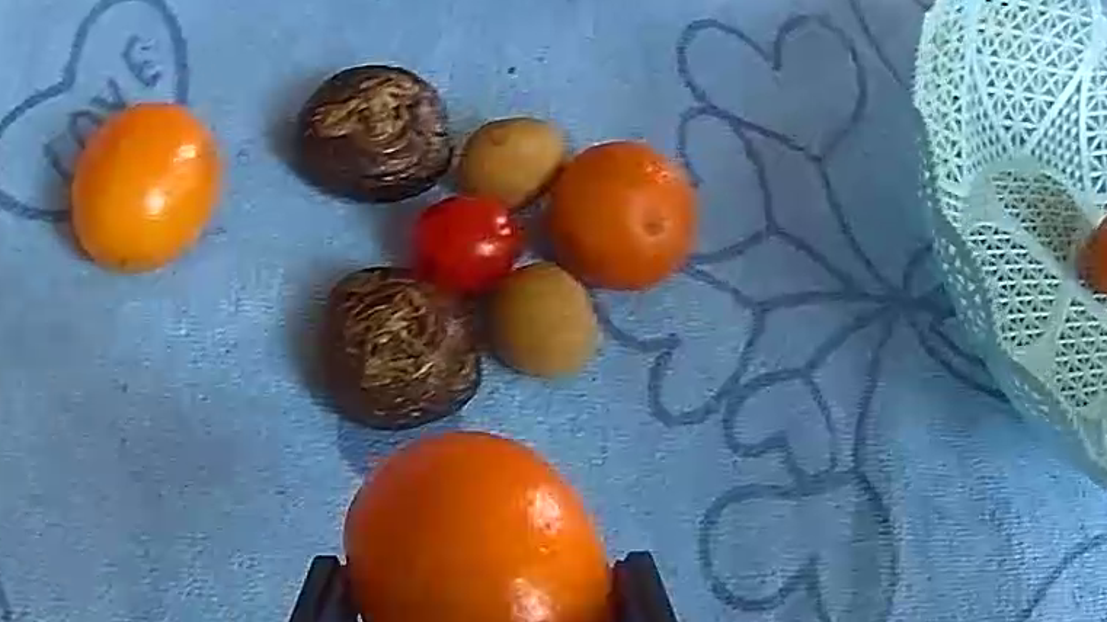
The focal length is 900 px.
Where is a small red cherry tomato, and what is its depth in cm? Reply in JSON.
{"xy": [470, 241], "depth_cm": 21.9}
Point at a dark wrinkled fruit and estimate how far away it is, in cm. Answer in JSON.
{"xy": [373, 130], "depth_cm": 22.3}
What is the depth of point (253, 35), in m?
0.250
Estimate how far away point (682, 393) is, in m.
0.235
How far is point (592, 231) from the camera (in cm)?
22.3
